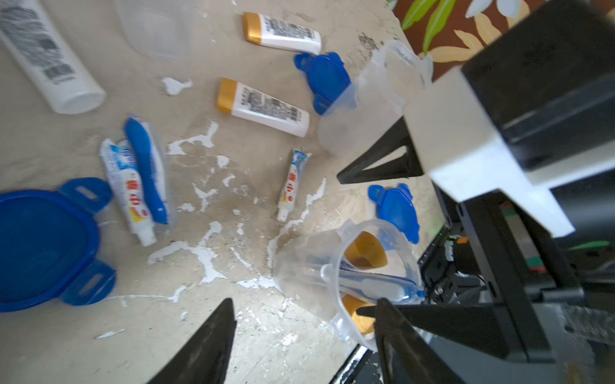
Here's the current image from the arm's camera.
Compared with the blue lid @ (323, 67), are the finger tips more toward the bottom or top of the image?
bottom
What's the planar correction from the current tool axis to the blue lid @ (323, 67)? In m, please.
right: 0.030 m; up: 0.096 m
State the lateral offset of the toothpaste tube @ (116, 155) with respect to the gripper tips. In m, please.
left: 0.177 m
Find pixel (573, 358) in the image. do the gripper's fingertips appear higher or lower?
higher
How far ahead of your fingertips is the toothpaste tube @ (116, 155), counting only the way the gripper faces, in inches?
roughly 5.2 in
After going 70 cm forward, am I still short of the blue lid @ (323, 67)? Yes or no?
no
